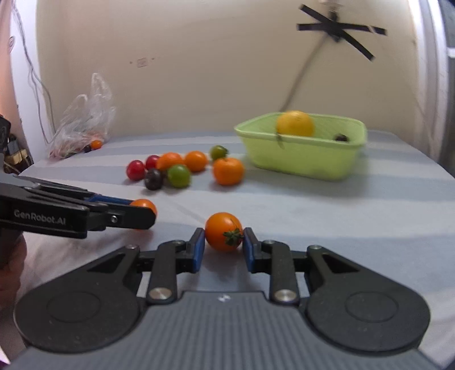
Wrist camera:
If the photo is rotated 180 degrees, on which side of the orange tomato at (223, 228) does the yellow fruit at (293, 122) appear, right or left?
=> left
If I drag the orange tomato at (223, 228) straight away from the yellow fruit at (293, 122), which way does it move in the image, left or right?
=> left
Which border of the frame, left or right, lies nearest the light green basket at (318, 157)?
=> right
